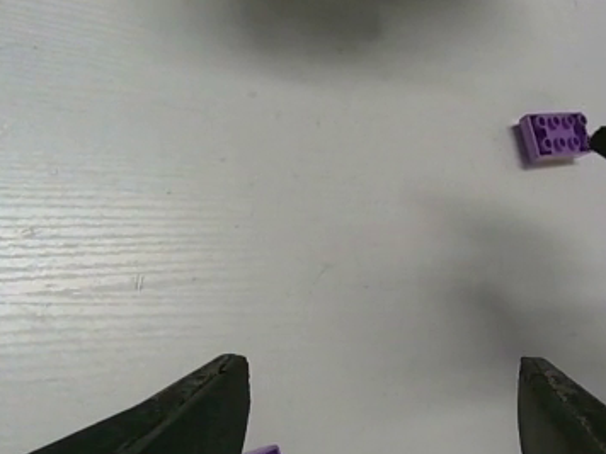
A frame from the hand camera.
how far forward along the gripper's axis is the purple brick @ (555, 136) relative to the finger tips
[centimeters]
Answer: 31 cm along the approach axis.
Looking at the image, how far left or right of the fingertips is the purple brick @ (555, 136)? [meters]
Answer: About 0.11 m right, I think.
